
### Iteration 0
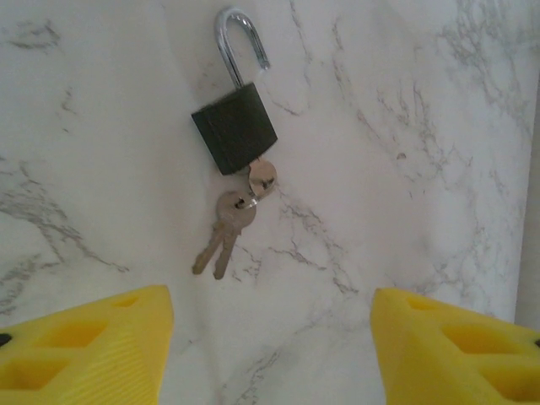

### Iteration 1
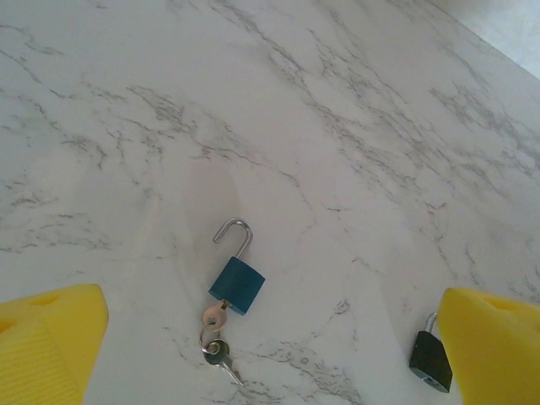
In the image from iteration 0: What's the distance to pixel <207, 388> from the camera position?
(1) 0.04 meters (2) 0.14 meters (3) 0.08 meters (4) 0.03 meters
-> (2)
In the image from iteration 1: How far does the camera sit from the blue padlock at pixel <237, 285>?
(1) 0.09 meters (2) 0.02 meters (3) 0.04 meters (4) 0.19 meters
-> (4)
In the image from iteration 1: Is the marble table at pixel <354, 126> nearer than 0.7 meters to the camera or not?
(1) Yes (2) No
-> (1)
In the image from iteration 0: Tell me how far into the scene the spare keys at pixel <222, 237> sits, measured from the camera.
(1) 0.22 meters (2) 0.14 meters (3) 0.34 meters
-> (2)
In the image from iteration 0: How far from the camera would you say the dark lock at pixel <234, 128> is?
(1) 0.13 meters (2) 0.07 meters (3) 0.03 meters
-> (1)
